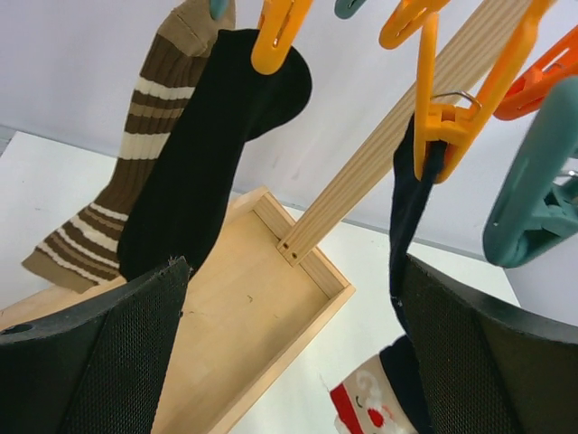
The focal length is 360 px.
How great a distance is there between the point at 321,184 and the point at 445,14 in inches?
13.33

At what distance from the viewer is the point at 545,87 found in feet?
0.539

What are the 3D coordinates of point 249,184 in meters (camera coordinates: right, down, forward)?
(-0.083, -0.062, 0.665)

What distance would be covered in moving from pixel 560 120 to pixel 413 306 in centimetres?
7.8

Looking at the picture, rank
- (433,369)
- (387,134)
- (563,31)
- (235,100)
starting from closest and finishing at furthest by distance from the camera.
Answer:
(433,369) → (235,100) → (387,134) → (563,31)

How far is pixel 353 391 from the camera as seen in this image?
0.812 feet

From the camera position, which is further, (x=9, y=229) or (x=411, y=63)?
(x=411, y=63)

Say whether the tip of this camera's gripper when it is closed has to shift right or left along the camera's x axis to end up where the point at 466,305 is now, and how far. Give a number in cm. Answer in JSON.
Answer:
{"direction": "right", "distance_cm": 4.6}

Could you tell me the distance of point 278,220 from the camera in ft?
1.971

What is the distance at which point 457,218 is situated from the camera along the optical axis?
2.667 feet

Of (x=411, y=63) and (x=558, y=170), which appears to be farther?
(x=411, y=63)

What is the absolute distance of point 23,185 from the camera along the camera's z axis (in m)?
0.466

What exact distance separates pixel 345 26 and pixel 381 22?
0.047 metres

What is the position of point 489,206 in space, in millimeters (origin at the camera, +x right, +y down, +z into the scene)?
(437, -26, 785)

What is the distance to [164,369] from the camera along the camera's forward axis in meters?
0.124

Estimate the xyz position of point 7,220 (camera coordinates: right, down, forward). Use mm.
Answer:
(-355, 2, 433)

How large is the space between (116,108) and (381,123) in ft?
1.238

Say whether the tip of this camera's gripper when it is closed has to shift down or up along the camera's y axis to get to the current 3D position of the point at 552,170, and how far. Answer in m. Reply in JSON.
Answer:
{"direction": "up", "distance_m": 0.029}

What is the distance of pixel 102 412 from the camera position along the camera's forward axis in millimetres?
84

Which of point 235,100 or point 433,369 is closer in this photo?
point 433,369

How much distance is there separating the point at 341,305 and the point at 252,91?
0.431 meters

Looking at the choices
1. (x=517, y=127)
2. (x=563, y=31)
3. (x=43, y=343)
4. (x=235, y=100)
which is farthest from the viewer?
(x=517, y=127)

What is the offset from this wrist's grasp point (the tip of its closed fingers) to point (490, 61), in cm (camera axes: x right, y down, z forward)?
(18.4, -16.4, 17.5)

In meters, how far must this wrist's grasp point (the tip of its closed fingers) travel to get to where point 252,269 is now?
0.420

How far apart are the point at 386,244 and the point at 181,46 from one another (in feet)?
2.141

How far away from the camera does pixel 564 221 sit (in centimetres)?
9.2

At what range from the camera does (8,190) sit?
17.87 inches
